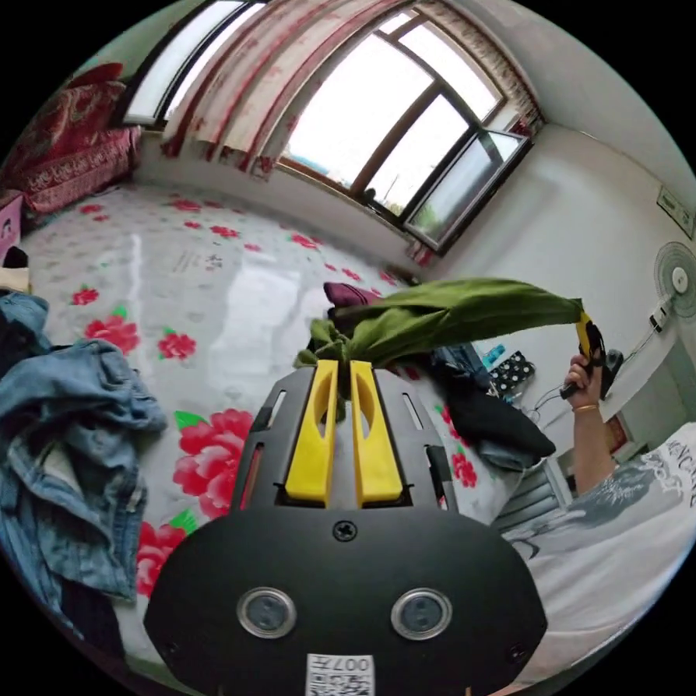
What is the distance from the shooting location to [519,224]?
4.278ft

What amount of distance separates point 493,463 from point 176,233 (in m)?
1.557

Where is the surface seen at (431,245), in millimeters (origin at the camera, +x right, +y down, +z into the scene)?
(692, -860, 1655)

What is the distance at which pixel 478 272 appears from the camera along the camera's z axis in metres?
1.638

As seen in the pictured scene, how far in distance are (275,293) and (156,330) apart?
40.6 centimetres

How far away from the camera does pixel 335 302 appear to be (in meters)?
0.690

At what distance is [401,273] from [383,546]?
86.27 inches

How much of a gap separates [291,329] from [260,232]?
0.790 metres

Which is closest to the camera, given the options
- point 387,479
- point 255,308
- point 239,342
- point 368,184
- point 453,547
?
point 453,547

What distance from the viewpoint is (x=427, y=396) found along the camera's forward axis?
0.752m

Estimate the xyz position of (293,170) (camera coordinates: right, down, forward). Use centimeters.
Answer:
(-37.1, -120.8, 119.6)

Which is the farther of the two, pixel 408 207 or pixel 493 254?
pixel 408 207

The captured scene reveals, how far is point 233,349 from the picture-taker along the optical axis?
0.456 meters

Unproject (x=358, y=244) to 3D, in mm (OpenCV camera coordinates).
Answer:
(87, -882, 1757)

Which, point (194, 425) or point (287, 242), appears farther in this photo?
point (287, 242)

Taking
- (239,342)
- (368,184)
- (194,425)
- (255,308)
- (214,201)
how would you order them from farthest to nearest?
(368,184) > (214,201) > (255,308) > (239,342) > (194,425)

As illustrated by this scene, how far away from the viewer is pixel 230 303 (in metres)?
0.559

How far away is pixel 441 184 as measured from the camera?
1600 millimetres

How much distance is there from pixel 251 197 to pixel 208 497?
5.625 ft

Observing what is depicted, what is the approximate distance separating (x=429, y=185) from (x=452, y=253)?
2.214 ft

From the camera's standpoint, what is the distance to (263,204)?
1332 mm

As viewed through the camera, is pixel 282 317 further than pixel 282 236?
No

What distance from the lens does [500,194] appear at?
1388 mm
